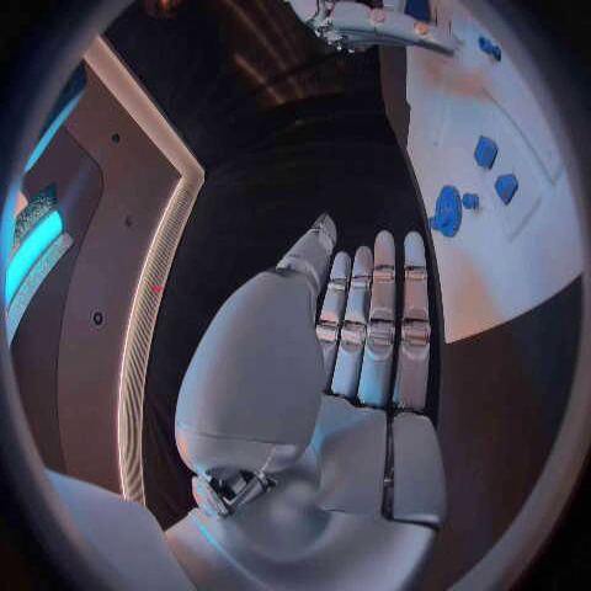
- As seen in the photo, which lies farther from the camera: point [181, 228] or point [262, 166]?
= point [181, 228]
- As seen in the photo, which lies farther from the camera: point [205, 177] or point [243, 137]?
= point [205, 177]
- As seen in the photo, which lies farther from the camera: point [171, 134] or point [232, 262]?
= point [171, 134]
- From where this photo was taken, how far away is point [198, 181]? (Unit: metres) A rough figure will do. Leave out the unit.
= 1.6
